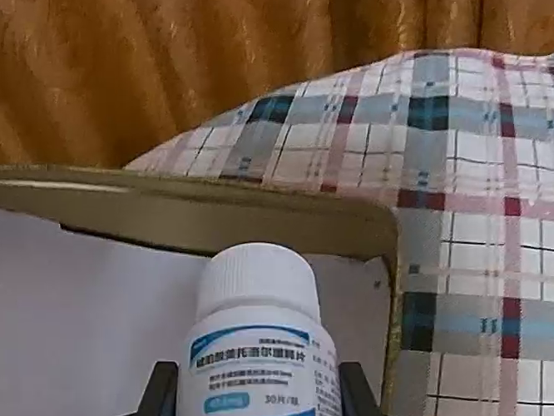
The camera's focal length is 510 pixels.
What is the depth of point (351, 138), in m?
0.233
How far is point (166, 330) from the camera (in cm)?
18.7
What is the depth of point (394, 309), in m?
0.140
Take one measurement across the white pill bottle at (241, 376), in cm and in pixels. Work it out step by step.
True span ≈ 3.2 cm
Edges: (180, 376), (336, 376)
Span in pixels = 336 - 180 = 156 px
